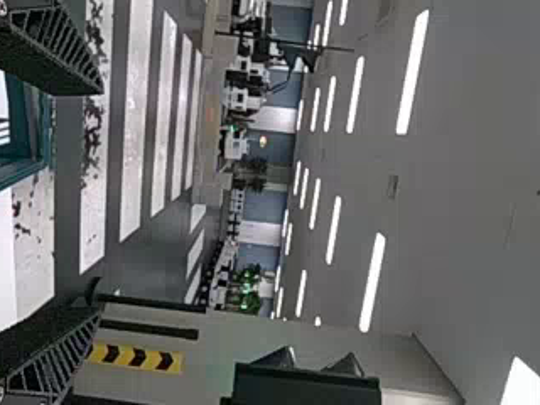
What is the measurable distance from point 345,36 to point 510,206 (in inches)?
248.56

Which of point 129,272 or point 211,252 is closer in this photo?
point 129,272

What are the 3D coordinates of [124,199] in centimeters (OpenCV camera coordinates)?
(-130.3, -2.2, 316.3)

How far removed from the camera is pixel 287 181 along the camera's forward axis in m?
12.610

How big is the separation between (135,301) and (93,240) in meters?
0.579

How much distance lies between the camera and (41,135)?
41.1 cm

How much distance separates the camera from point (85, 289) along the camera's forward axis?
8.524 feet

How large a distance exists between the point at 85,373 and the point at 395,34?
16.240ft

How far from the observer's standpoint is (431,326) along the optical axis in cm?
305.1

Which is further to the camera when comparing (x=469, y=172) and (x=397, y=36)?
(x=397, y=36)

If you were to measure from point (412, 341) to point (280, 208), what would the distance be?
31.274 ft

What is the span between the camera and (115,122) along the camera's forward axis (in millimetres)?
2796

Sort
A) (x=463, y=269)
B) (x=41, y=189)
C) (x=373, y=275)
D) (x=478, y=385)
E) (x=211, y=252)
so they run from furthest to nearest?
(x=211, y=252), (x=373, y=275), (x=463, y=269), (x=478, y=385), (x=41, y=189)

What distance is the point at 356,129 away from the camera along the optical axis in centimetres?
603.8

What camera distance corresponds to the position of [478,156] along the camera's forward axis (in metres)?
2.692

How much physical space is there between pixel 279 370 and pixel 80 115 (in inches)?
75.29

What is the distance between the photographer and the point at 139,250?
3779mm

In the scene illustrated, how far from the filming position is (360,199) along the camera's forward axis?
5419 mm

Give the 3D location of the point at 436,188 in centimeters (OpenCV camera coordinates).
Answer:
(141.1, -12.3, 324.6)

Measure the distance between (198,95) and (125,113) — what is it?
3219 millimetres

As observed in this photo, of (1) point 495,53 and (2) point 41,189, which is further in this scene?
(1) point 495,53

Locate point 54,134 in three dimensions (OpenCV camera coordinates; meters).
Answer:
(-1.219, -0.388, 1.967)

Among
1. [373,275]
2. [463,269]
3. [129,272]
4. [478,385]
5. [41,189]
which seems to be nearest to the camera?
[41,189]
